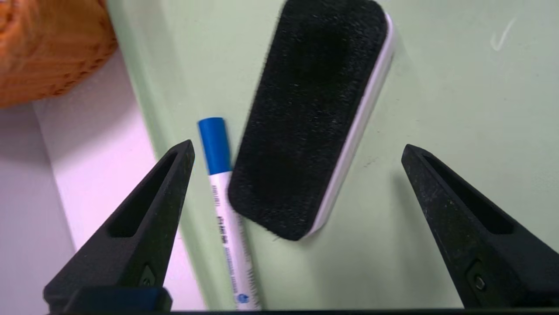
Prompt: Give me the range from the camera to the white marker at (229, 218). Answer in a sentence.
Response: Looking through the camera, the white marker at (229, 218) is about 18.4 cm away.

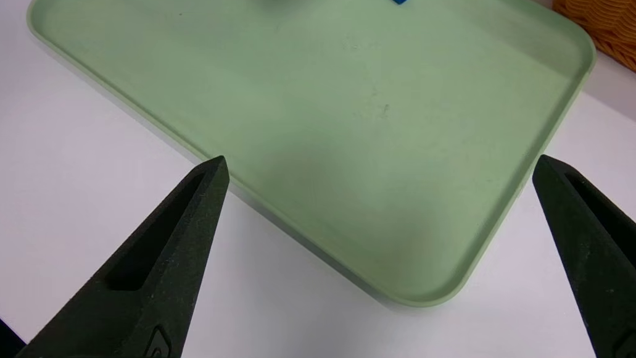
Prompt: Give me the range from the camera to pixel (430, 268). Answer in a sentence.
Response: Looking through the camera, pixel (430, 268) is about 24.6 cm away.

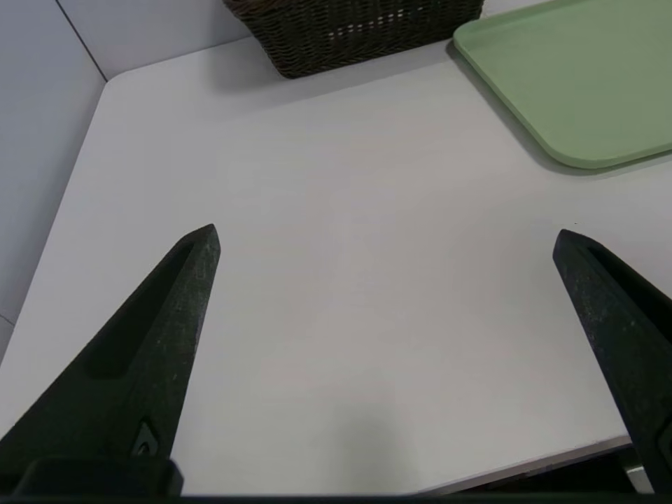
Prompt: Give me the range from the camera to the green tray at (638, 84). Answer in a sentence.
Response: Looking through the camera, the green tray at (638, 84) is about 37.3 cm away.

